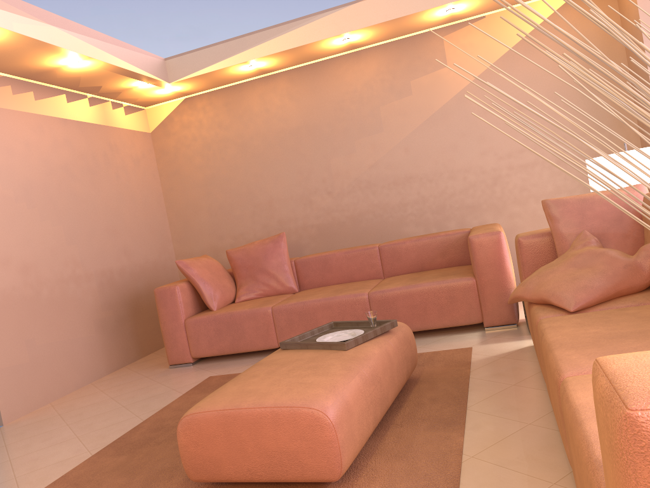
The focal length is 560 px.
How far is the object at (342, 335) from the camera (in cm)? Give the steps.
Opposite edges: (316, 340), (364, 332)
Physical size: about 24.0 cm
Size in the image = sqrt((364 - 316)^2 + (340 - 332)^2) = 49 px
Depth = focal length * physical size / size in the image = 560 * 24.0 / 49 = 274.3 cm
